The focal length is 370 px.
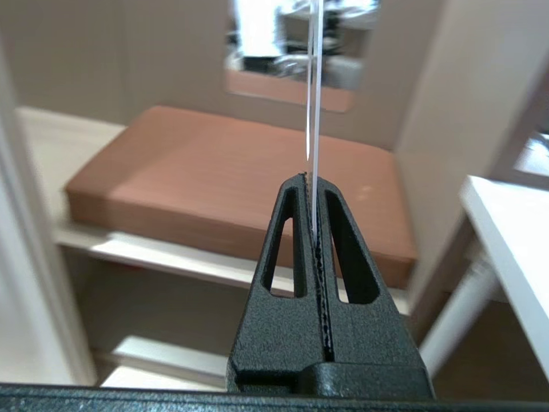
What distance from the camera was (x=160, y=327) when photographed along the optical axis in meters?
0.952

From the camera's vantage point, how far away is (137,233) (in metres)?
0.714

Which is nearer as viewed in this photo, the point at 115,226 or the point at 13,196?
the point at 13,196

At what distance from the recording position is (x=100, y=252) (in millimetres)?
688

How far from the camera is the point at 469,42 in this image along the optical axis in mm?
614

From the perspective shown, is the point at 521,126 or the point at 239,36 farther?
the point at 239,36

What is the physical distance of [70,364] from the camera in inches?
30.05

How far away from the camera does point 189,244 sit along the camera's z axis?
71.3 cm

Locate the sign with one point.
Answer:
(313, 86)

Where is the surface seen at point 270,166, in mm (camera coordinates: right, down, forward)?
(-7, -87, 828)

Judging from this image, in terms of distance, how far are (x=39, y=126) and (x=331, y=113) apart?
0.797 m

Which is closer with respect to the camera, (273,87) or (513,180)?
(513,180)

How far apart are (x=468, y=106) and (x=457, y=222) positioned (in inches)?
7.43

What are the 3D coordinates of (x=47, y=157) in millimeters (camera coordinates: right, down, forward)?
(-555, -119, 890)

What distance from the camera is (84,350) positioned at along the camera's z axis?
2.661 ft

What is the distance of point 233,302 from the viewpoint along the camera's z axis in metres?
1.035

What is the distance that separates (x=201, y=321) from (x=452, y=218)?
2.273 ft

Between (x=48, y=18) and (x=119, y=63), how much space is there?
0.194 m
